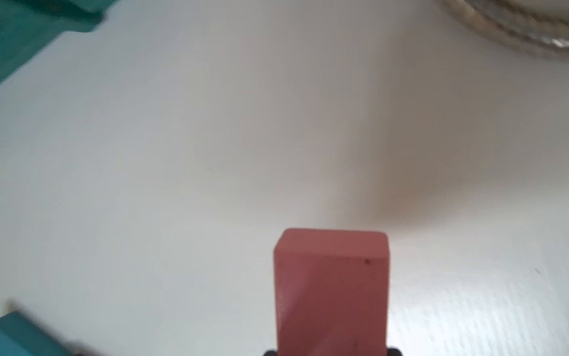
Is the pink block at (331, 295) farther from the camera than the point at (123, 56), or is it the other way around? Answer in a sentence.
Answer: Given the pink block at (331, 295) and the point at (123, 56), the farther one from the lens is the point at (123, 56).
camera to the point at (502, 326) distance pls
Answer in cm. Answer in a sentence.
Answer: From the lens, the point at (502, 326) is about 13.0cm away.
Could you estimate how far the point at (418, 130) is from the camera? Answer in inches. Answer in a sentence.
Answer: Seen from the camera, the point at (418, 130) lies at a depth of 5.2in.
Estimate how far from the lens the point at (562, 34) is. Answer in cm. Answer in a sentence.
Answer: From the lens, the point at (562, 34) is about 10.4cm away.
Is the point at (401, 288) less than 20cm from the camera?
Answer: Yes
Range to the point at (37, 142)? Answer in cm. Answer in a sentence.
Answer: In camera coordinates, the point at (37, 142) has a depth of 22.2cm.
